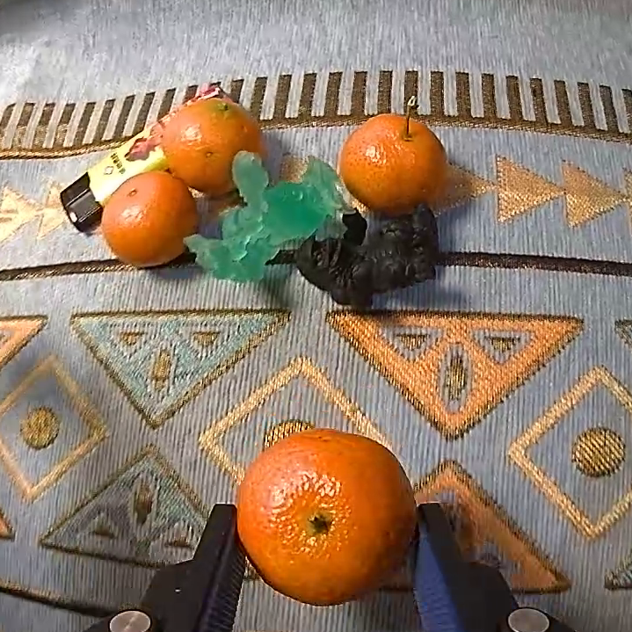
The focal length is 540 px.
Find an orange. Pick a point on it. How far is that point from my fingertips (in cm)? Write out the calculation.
Where the fingertips would meet: at (322, 529), depth ~ 12.9 cm
Orange: at (326, 510), depth ~ 10.4 cm
Ahead = object depth - fingertip depth = 10.4 - 12.9 = -2.5 cm
Right of the fingertips ~ 0.1 cm
Down from the fingertips ~ -1.1 cm
Total distance = sqrt(ahead**2 + right**2 + down**2) = sqrt((-2.5)**2 + 0.1**2 + (-1.1)**2) = 2.7 cm
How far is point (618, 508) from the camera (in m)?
0.15
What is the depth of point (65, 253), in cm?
20.1
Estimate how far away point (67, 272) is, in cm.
20.2
